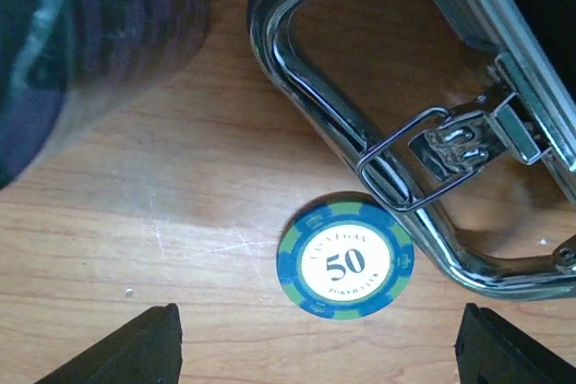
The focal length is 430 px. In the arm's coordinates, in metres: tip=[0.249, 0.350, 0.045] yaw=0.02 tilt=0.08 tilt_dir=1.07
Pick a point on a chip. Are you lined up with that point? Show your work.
Chip: at (345, 260)
Spot straight below the gripper: (317, 259)
Offset right in the picture ≈ 0.008 m
Offset up in the picture ≈ -0.001 m
Picture right, in the arm's axes = (cos(yaw), sin(yaw)) = (cos(0.02), sin(0.02)) = (1.000, 0.020)
Picture up, in the arm's axes = (-sin(yaw), cos(yaw)) = (-0.020, 1.000)
Move = offset right × picture right + offset up × picture up = 0.008 × (1.000, 0.020) + (-0.001) × (-0.020, 1.000) = (0.008, -0.001) m
Goal = tip + move = (0.249, 0.350) + (0.008, -0.001) = (0.257, 0.349) m
Distance to move = √(0.008² + (-0.001)²) = 0.008 m
Lined up (within 0.02 m)? 0.008 < 0.02, so yes
